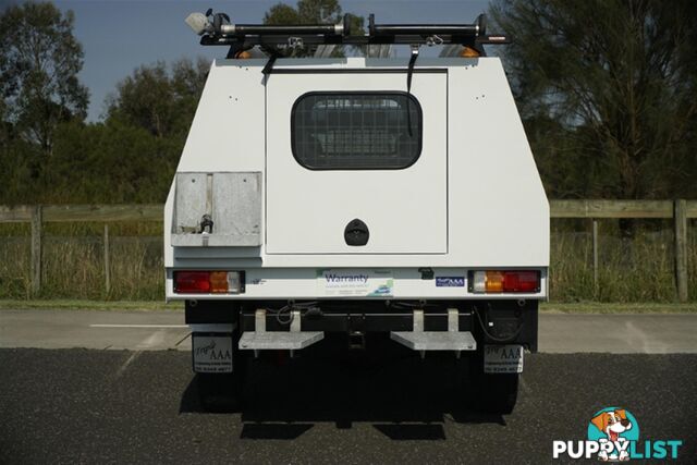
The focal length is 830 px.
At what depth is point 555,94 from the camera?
58.5 feet

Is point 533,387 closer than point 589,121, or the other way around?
point 533,387

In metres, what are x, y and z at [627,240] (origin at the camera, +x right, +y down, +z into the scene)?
(4.28, 0.12, 12.77)

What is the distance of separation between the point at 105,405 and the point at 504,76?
3.82m

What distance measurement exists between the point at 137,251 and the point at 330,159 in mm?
7471

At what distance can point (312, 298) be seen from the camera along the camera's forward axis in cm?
532

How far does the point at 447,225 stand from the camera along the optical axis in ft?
17.3

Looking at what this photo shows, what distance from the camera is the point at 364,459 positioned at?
5.14 meters

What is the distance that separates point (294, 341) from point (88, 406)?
2130mm

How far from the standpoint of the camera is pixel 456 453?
17.2 ft

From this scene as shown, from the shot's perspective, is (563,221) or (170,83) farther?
(170,83)

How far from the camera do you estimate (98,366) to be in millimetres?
7746

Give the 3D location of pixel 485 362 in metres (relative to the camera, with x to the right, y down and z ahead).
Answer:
(0.91, 0.86, 5.55)

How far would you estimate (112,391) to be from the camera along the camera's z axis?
681 centimetres

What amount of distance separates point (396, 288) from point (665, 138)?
44.2 feet

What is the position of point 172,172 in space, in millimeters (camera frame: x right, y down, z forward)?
(-5144, -1752, 24359)

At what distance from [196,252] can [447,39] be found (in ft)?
6.91

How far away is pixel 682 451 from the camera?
5.32m

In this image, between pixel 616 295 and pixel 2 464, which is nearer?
pixel 2 464

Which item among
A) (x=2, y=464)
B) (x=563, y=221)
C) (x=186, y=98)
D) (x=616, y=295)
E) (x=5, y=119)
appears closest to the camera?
(x=2, y=464)

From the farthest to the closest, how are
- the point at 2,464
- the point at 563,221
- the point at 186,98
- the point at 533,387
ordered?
the point at 186,98
the point at 563,221
the point at 533,387
the point at 2,464

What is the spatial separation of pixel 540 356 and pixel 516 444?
9.56 feet

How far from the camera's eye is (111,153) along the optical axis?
87.5ft
